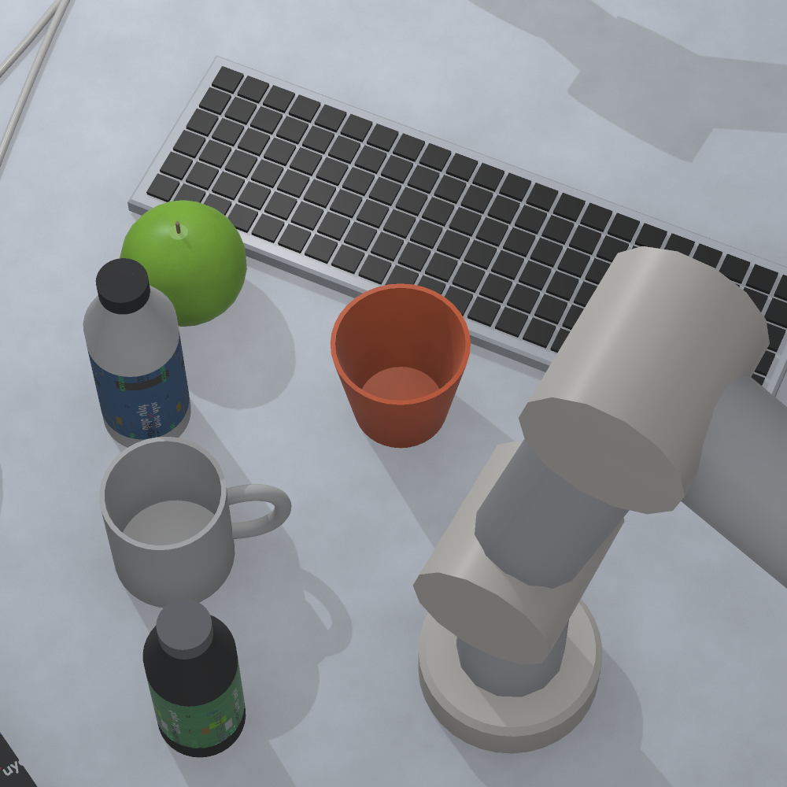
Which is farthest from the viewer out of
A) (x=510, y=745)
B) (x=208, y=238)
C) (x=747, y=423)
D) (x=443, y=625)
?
(x=208, y=238)

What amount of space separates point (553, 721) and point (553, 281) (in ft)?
1.003

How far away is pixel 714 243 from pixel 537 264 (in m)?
0.116

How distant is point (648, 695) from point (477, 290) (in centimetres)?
28.8

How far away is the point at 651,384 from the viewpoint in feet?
3.500

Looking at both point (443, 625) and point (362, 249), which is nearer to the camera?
point (443, 625)

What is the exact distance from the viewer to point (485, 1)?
1.713 m

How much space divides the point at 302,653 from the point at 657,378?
1.542 feet

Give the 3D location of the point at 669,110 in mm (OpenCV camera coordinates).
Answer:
(185, -190, 1668)

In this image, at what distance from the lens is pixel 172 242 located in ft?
5.026

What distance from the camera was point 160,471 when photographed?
58.59 inches

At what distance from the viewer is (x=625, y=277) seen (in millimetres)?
1102

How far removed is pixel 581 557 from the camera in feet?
4.106

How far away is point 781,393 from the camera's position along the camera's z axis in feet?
5.124

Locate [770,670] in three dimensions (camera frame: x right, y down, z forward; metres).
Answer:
(0.223, 0.164, 1.471)

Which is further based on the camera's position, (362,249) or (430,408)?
(362,249)

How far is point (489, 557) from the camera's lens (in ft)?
4.211
